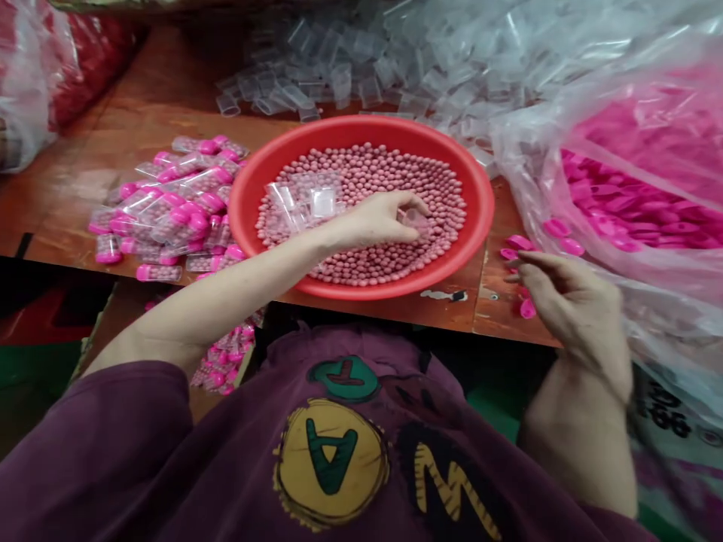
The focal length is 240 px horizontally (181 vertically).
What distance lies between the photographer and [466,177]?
31.9 cm

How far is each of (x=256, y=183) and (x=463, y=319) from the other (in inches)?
16.12

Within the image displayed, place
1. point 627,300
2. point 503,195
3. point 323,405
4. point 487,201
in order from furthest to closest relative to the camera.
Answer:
point 503,195 → point 627,300 → point 487,201 → point 323,405

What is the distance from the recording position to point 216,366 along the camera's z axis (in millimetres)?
626

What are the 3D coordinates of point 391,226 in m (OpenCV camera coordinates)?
(0.030, -0.060, 0.246)

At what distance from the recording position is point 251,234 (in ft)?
1.004

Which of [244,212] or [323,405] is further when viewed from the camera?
[244,212]

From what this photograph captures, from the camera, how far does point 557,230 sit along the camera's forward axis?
1.221ft

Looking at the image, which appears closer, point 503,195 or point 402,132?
point 402,132

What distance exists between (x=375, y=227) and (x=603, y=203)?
0.396m

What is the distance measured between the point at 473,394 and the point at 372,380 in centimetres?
57.5

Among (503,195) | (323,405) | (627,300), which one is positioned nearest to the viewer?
(323,405)

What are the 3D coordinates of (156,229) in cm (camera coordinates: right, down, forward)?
(-31.3, -8.3, 33.3)

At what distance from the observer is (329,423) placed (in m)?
0.194

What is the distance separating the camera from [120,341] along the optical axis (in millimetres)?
197

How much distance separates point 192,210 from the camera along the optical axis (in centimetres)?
33.9

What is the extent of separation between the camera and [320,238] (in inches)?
8.81

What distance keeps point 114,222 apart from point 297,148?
325 mm

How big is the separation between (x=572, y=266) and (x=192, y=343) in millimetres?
381

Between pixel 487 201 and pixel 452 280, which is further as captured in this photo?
pixel 452 280

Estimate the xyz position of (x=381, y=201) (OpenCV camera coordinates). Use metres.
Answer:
(0.020, -0.096, 0.246)

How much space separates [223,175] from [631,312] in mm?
659

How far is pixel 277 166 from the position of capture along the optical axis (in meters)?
0.330
